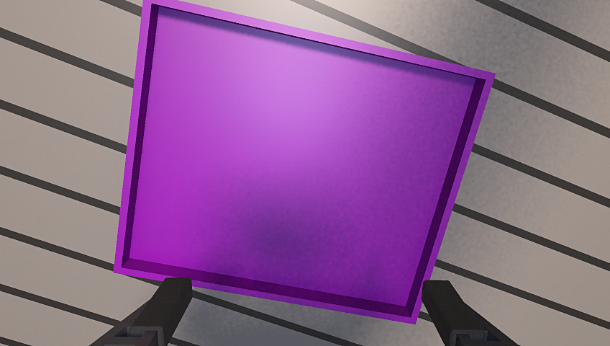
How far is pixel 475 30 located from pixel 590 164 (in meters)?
0.12

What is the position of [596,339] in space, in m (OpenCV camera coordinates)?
(0.220, 0.125, 0.313)

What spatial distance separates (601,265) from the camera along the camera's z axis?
0.976 feet

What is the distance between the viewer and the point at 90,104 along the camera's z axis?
0.26m

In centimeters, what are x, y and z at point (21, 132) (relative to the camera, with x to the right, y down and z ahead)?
(-17.7, -2.5, 25.9)

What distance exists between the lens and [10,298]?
0.946 ft

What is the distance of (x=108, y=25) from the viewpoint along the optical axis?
0.804ft

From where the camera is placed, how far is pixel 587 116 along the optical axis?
0.27m

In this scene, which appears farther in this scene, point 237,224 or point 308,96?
point 237,224

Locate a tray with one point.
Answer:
[290,161]

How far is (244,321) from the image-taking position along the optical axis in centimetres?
29.9

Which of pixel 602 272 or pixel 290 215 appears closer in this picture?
pixel 290 215

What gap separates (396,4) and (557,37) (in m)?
0.10

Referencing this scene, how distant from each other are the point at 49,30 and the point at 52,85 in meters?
0.03

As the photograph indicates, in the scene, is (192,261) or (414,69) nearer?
(414,69)

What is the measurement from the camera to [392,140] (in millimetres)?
266

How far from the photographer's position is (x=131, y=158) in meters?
0.25

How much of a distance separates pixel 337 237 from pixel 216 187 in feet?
0.29
